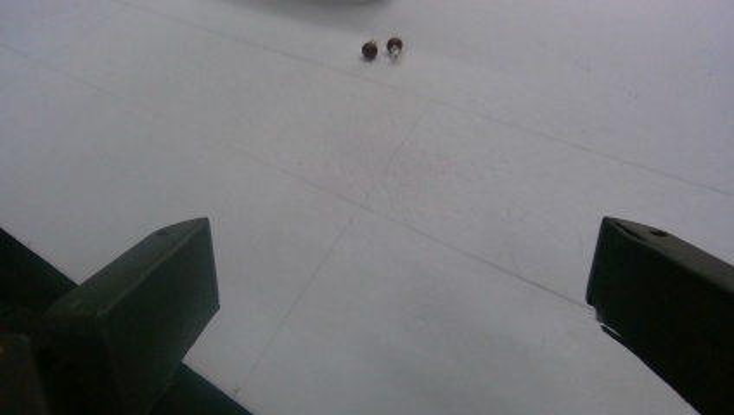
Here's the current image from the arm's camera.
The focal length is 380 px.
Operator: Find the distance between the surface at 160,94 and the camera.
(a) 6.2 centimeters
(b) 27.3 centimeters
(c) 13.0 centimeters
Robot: (b)
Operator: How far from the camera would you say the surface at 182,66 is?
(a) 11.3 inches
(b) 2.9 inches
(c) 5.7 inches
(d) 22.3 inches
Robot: (a)
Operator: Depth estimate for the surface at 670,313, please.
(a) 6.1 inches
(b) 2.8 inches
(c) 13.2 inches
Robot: (b)
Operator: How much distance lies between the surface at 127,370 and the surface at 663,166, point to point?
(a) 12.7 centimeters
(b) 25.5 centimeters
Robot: (b)
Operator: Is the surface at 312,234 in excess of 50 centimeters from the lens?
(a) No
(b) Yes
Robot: (a)
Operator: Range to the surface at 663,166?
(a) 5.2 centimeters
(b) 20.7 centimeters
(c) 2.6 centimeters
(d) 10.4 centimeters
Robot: (b)
